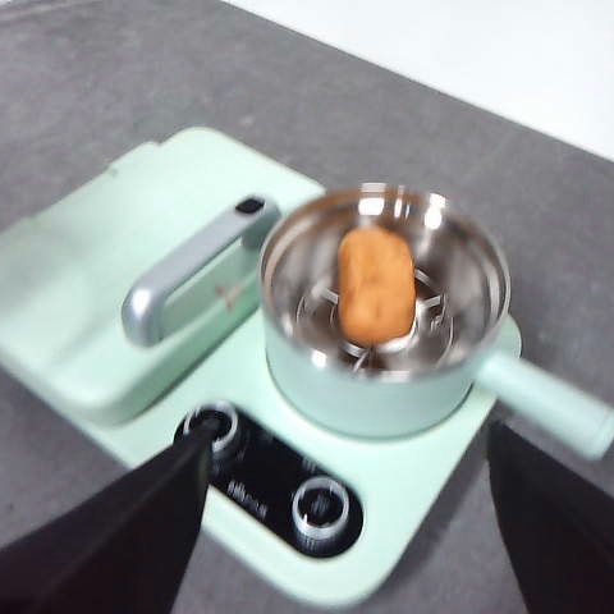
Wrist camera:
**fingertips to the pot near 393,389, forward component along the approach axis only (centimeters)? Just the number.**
17.7

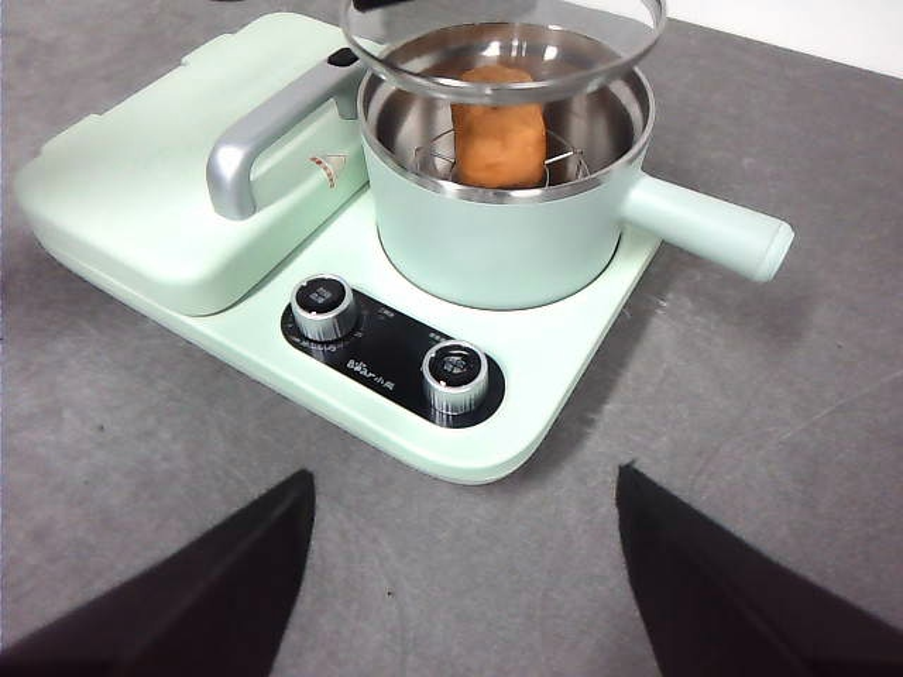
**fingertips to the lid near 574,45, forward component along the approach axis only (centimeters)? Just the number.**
30.4

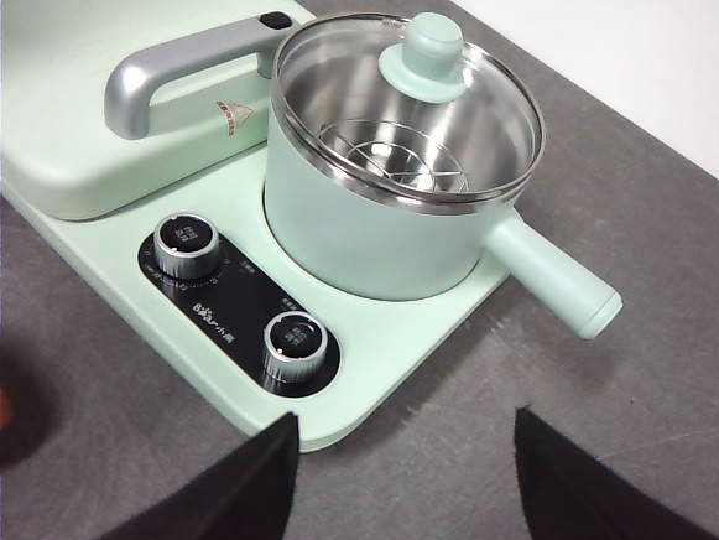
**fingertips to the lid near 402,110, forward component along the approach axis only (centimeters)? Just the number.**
26.3

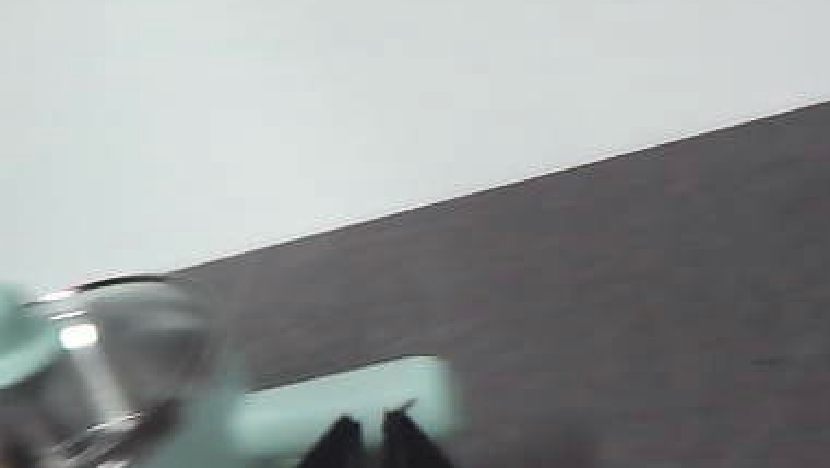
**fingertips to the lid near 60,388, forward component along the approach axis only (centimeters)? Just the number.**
21.5

